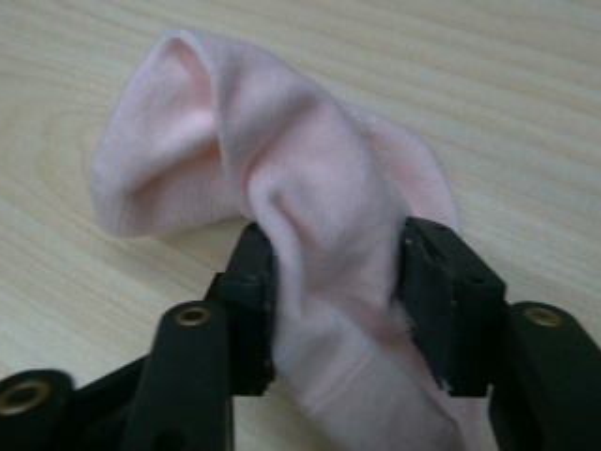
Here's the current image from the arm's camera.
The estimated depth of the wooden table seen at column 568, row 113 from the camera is 12.6 cm.
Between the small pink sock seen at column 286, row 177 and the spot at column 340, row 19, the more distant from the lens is the spot at column 340, row 19.
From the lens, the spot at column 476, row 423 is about 8.3 cm away.
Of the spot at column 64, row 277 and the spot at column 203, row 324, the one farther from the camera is the spot at column 64, row 277.
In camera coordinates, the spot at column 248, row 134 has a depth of 8.7 cm.
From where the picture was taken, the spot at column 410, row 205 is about 10.3 cm away.
